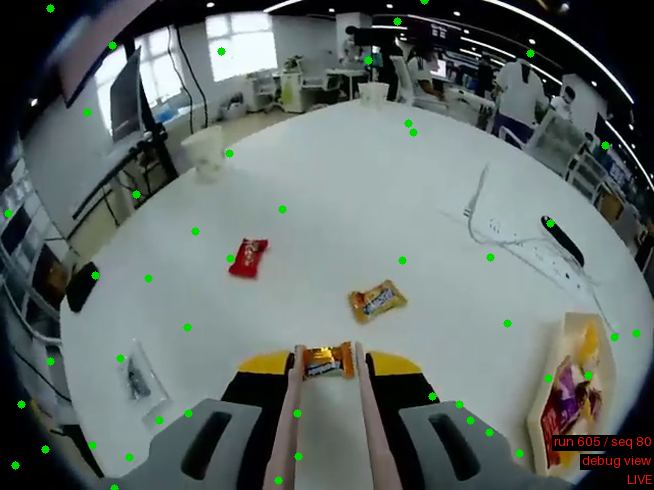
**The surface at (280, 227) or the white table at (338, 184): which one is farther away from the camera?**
The white table at (338, 184).

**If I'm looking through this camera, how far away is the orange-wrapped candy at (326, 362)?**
Around 12.5 cm.

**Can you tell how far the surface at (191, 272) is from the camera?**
Around 20.0 cm.

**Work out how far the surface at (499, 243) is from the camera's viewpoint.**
Around 21.0 cm.

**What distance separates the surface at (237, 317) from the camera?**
Around 16.9 cm.

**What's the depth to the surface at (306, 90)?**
Around 278.1 cm.

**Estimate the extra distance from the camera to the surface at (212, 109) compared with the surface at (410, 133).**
Around 280.1 cm.

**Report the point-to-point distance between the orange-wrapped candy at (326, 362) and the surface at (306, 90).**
Around 379.0 cm.

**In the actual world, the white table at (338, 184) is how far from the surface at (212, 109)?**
Around 472.1 cm.

